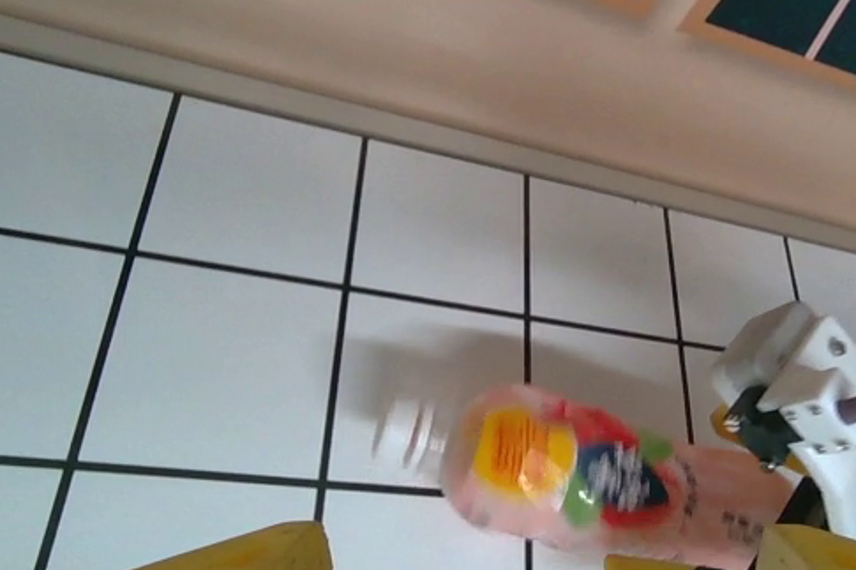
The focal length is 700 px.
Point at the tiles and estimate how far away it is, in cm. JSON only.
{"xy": [219, 389], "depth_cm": 31.5}
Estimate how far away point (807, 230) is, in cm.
51.7
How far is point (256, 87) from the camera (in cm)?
39.3
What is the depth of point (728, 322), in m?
0.447
